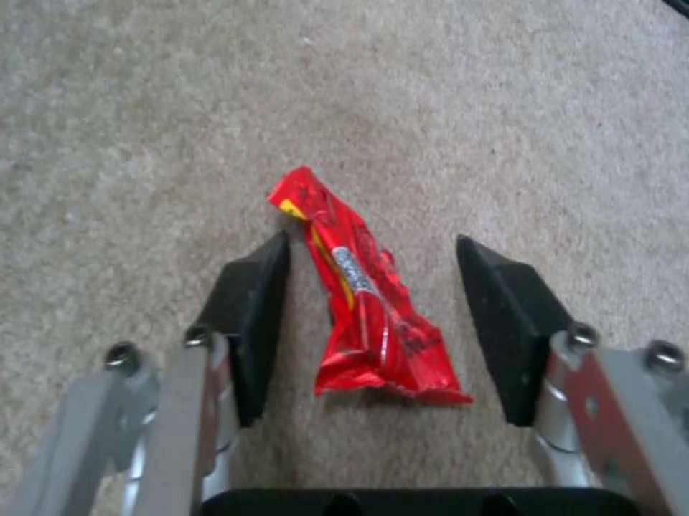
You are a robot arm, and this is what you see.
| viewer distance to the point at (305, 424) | 0.117m |
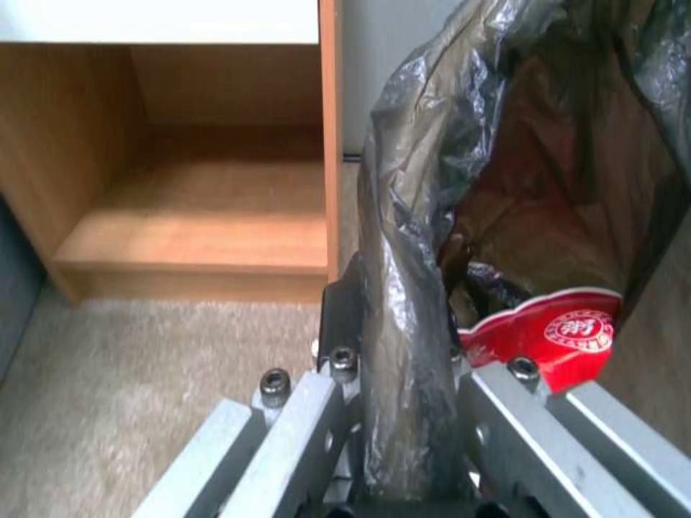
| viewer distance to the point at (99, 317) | 0.498m |
